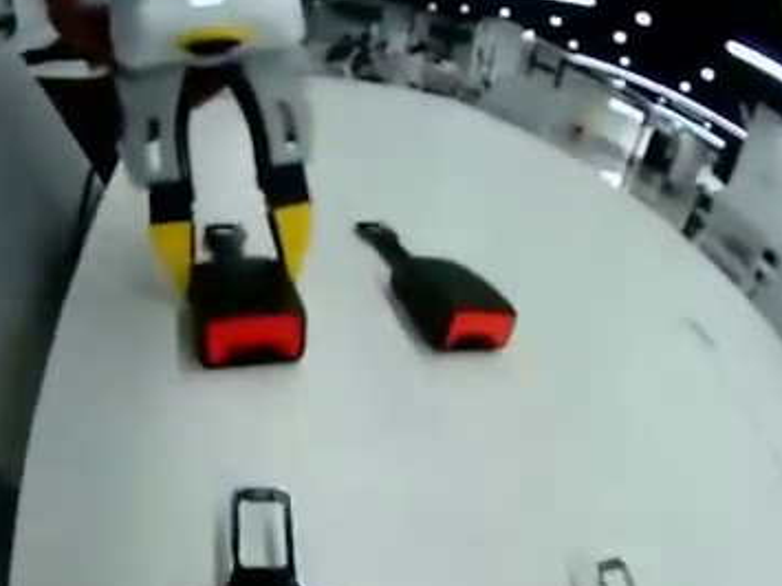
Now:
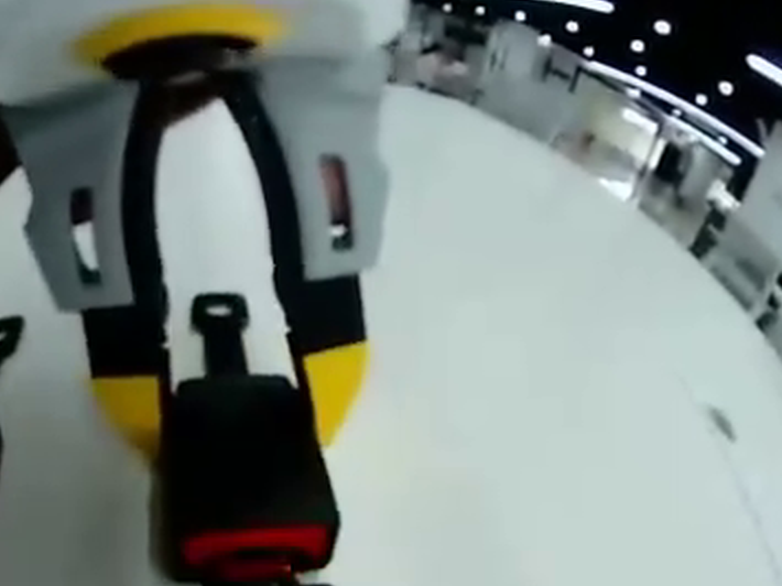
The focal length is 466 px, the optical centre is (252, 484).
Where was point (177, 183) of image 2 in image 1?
hidden
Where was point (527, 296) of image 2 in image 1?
[556, 246]
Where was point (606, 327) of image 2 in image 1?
[612, 269]
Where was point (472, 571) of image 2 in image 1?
[570, 370]
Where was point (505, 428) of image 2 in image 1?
[564, 310]
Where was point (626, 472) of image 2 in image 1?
[640, 345]
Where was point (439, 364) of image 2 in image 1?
[516, 275]
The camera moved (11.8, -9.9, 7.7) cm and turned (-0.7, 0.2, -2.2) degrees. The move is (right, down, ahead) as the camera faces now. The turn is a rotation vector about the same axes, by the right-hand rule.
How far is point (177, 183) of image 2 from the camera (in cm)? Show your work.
Same point in image 1: hidden, so can't triangulate
Estimated depth ≈ 34.1 cm
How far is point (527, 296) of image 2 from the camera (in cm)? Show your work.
Same point in image 1: (556, 246)
Lens distortion: too large to triangulate
Estimated depth ≈ 28.0 cm
